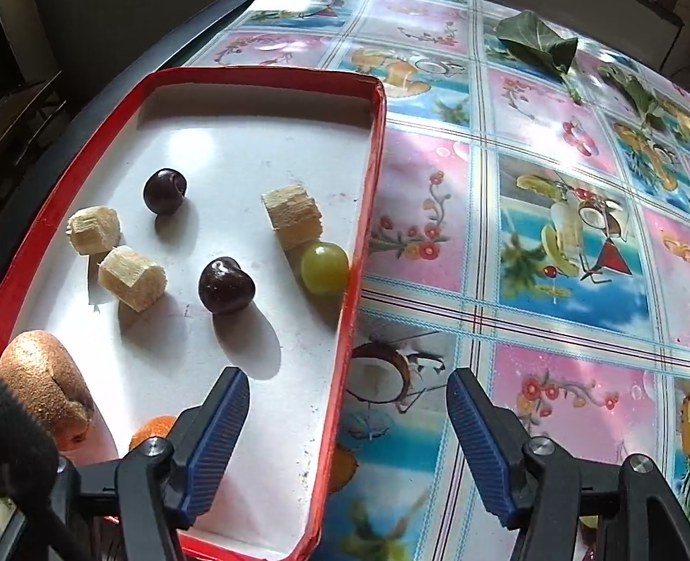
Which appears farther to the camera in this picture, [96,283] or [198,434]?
[96,283]

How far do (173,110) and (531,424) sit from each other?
0.333 m

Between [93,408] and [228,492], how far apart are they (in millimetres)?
76

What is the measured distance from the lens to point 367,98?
249 mm

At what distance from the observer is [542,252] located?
0.208m

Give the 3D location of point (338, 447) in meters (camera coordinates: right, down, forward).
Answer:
(-0.003, 0.075, 0.152)

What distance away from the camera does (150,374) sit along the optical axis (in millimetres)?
160

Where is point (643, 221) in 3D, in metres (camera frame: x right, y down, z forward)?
(0.250, -0.049, 0.230)

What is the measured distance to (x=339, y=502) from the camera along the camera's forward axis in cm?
14.0

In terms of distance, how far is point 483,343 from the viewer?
0.179 meters

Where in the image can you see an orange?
(152,429)

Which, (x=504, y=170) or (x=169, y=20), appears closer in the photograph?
(x=504, y=170)

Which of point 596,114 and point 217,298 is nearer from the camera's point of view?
point 217,298

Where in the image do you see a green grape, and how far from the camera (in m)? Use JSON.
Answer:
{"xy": [325, 266], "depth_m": 0.173}

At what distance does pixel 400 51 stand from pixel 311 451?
0.365 m

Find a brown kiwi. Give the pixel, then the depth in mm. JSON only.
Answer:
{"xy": [39, 375], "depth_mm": 117}

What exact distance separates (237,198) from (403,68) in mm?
214

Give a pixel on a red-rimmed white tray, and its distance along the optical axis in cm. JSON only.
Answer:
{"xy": [359, 256], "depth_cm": 16.5}

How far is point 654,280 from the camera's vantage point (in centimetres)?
20.3

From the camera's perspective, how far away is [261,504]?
0.136 metres

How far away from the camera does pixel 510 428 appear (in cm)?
8.2
